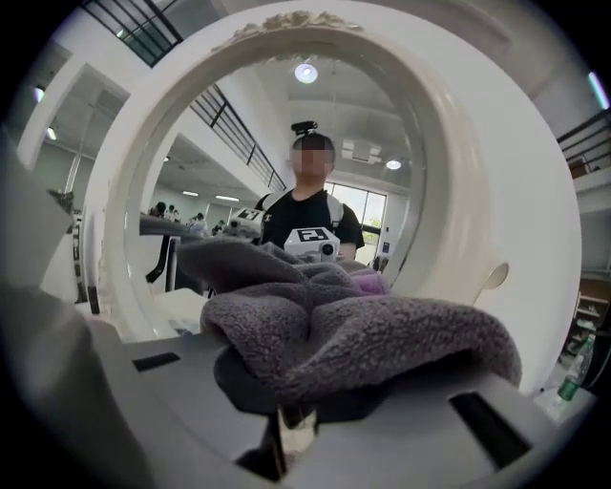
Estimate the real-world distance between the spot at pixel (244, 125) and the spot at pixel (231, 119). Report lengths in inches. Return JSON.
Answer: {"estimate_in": 16.1}
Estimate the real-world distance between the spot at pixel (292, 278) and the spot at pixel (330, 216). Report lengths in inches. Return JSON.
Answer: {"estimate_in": 18.7}
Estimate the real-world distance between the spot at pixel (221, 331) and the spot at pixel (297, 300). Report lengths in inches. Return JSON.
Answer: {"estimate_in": 1.8}
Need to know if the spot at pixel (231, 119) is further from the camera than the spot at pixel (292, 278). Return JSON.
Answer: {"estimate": true}
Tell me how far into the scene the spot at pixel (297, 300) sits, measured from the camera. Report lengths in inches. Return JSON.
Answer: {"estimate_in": 3.4}
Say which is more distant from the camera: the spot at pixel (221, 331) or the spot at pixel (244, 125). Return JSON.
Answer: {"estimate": "spot at pixel (244, 125)"}
